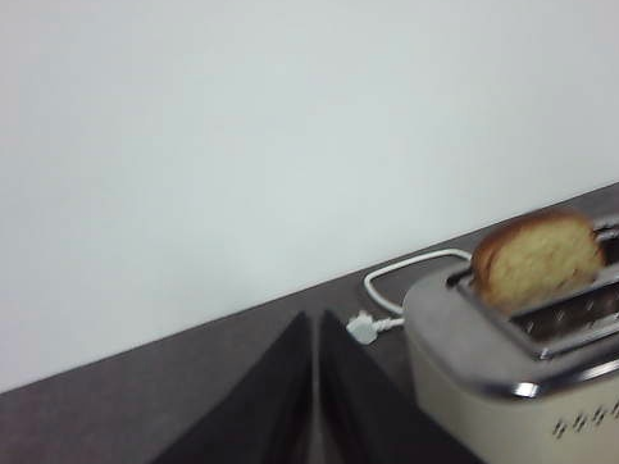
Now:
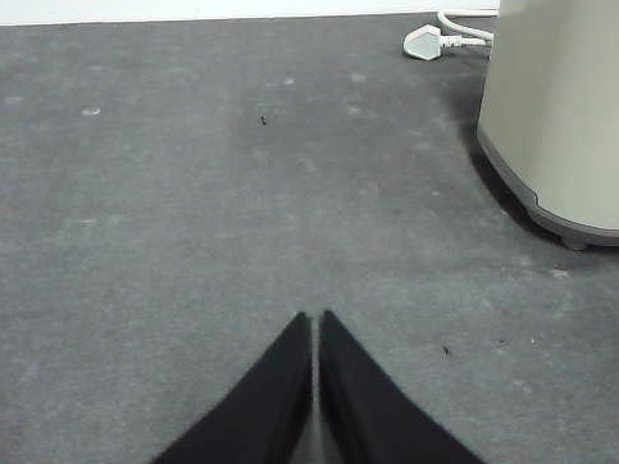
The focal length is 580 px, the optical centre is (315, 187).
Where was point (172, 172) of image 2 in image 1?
out of view
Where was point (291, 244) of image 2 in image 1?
out of view
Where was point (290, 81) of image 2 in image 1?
hidden
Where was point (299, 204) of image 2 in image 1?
out of view
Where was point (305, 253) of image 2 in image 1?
out of view
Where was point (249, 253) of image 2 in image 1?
out of view
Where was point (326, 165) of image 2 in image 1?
out of view
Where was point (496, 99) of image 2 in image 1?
hidden
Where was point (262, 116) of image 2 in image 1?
out of view
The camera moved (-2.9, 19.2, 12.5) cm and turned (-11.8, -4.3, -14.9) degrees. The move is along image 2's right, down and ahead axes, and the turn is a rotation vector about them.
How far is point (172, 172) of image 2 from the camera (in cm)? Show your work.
In image 1: out of view, so can't triangulate
Depth by eye ≈ 41.0 cm
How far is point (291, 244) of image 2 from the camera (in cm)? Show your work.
In image 1: out of view, so can't triangulate
Depth by eye ≈ 34.2 cm
